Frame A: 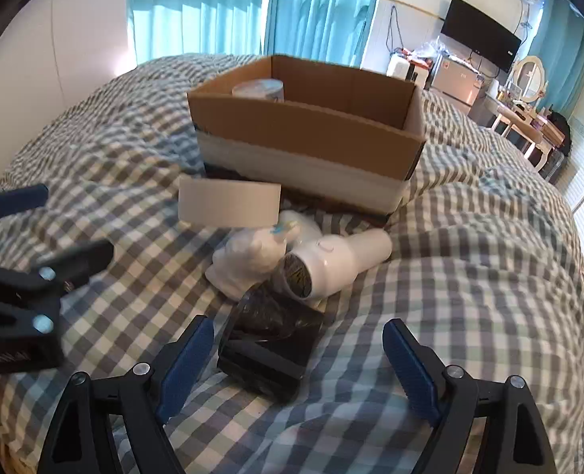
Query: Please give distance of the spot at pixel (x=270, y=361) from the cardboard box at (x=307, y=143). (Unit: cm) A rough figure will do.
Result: 16
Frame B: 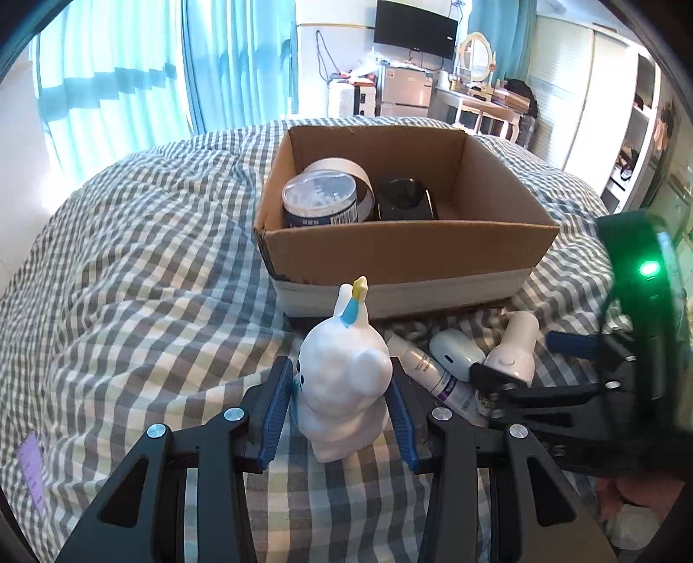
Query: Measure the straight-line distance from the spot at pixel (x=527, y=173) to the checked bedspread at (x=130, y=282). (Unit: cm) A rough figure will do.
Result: 69
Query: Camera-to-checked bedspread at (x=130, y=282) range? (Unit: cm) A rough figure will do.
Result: 16
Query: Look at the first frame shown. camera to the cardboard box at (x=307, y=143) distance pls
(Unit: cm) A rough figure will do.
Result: 20
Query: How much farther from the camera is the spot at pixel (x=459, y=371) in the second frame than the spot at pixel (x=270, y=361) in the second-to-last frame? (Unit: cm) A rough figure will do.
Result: 7
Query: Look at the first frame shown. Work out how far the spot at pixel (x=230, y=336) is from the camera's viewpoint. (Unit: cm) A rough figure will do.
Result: 12
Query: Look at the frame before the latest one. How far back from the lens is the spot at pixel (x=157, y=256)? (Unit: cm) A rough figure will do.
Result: 16
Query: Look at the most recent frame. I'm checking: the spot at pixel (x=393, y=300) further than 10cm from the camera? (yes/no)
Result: Yes.
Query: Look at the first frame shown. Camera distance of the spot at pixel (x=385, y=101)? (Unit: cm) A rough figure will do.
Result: 29
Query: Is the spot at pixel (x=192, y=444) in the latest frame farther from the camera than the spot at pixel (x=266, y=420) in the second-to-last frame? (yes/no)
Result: No.
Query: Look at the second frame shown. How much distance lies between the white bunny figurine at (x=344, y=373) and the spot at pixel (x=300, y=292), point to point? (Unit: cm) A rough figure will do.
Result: 10
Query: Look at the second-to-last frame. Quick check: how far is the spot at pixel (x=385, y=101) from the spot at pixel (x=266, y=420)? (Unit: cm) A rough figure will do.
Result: 38
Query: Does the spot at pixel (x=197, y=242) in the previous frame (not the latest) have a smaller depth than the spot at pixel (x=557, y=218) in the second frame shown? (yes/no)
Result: Yes.
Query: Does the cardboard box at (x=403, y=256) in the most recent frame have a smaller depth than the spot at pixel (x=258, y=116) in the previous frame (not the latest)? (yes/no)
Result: Yes.
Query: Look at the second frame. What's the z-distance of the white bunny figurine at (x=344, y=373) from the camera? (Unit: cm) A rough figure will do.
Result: 9
